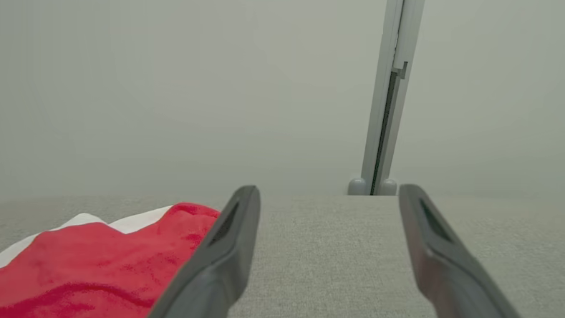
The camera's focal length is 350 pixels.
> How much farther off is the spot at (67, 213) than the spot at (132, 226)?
about 70 millimeters
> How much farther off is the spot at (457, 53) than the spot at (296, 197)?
about 220 millimeters
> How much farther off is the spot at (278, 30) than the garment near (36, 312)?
about 428 millimeters
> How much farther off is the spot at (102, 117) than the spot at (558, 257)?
about 419 millimeters
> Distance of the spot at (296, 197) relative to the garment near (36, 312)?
about 281 millimeters
